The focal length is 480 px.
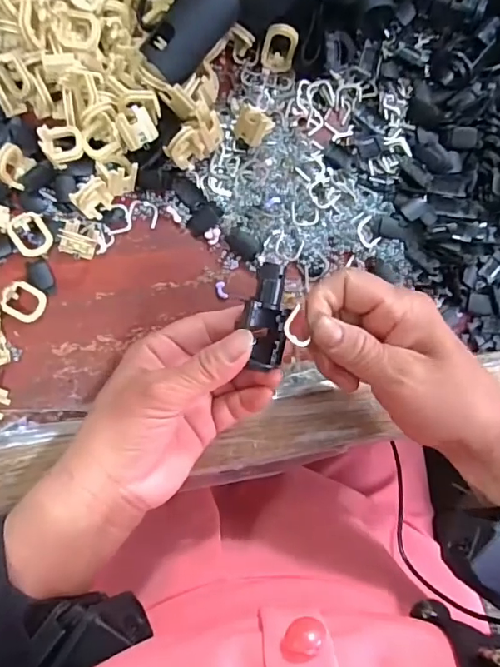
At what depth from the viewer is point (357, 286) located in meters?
0.240

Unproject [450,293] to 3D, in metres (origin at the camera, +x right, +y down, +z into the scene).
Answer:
(0.140, -0.028, 0.340)

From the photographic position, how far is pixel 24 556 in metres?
0.214

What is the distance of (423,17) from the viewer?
0.353m

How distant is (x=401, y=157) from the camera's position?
33.9cm

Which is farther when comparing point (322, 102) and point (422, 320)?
point (322, 102)

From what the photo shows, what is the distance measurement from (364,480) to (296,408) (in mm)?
153

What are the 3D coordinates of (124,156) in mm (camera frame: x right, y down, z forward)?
(-80, -113, 310)

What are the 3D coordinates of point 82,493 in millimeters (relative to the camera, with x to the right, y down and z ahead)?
(-76, 73, 218)

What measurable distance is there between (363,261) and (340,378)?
0.115 meters

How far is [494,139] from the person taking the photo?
328 millimetres

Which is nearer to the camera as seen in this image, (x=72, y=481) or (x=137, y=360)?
(x=72, y=481)

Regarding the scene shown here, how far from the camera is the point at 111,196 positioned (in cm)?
30.7

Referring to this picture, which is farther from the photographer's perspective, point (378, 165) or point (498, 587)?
point (378, 165)

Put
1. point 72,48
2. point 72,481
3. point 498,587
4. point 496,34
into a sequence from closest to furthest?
1. point 72,481
2. point 498,587
3. point 72,48
4. point 496,34

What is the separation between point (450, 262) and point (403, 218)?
0.146 ft

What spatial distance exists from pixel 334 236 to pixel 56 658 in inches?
11.12

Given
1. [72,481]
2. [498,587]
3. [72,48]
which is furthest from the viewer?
[72,48]

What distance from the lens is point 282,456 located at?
30.6 cm

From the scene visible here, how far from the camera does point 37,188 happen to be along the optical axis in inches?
11.98

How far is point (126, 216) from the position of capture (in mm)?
314

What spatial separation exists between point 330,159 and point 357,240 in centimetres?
5.9

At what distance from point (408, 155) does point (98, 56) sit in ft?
0.701
